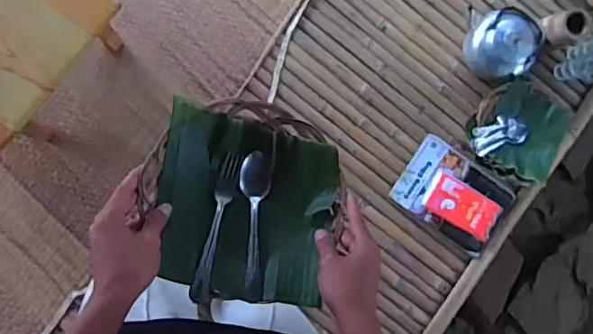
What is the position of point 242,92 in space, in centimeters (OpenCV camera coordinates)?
(-14.7, -20.3, 148.7)

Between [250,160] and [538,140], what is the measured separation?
3.663 feet

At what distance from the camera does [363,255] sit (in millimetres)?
620

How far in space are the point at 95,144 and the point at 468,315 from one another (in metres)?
1.329

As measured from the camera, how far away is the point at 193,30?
1486 mm

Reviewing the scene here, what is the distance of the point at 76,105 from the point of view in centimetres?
145.5

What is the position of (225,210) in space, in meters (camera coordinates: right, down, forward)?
(-0.087, 0.054, 0.668)

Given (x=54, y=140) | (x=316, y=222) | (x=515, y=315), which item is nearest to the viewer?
(x=316, y=222)

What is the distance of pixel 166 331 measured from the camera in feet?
2.079

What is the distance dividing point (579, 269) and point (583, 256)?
1.87 inches

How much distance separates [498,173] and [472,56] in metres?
0.334

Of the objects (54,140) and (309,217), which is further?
(54,140)

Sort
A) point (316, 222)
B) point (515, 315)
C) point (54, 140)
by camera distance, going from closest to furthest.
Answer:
point (316, 222) < point (54, 140) < point (515, 315)

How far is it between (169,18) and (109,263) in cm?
107.6

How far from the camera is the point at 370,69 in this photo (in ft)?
5.124

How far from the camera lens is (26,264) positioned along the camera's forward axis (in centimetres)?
142.2

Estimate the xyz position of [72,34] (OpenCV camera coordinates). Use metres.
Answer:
(-0.464, -0.274, 1.129)

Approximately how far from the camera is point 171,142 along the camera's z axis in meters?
0.639

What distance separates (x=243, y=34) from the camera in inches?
59.06

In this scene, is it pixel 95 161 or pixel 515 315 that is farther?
pixel 515 315

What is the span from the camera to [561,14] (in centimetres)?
144.0

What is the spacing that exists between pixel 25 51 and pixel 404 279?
1.106 meters

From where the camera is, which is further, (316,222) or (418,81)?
(418,81)
